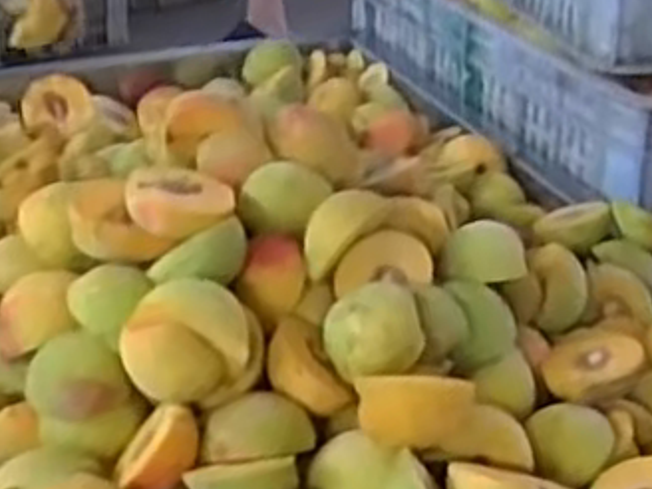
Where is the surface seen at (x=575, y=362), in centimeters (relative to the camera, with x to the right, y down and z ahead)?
(15.6, 7.4, 77.3)

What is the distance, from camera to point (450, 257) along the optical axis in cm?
79.3

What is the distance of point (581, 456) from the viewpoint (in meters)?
0.727

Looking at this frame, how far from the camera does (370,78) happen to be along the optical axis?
1.265m

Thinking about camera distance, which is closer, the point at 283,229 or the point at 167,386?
the point at 167,386

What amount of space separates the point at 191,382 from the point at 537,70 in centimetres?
54.7

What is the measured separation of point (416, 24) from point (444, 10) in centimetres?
5.5

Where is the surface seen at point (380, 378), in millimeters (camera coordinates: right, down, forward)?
(29, 70, 662)

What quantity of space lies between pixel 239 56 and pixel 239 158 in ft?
1.659

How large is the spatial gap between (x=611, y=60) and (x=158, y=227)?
468 mm

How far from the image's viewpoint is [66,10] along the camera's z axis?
3.903 feet

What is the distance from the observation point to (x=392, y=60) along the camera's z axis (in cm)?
133.0

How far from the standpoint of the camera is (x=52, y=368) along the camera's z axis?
0.715 m

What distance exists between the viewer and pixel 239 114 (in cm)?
81.4

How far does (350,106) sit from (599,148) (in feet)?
0.847

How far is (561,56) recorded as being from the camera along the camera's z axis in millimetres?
1079

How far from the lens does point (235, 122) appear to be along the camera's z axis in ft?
2.670

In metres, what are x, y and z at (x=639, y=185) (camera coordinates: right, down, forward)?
(0.264, -0.049, 1.030)

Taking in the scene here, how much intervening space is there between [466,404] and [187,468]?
5.97 inches

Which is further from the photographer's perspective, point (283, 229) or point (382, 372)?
point (283, 229)
